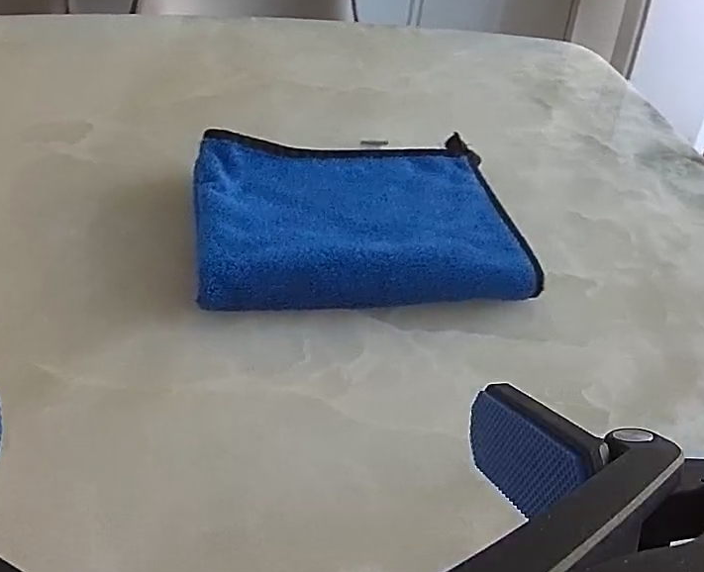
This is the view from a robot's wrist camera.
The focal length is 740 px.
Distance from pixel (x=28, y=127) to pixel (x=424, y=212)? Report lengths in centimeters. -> ~29.3 centimeters
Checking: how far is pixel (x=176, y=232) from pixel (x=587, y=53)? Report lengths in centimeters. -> ~55.3 centimeters
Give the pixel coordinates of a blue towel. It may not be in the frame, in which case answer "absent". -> (x=355, y=226)
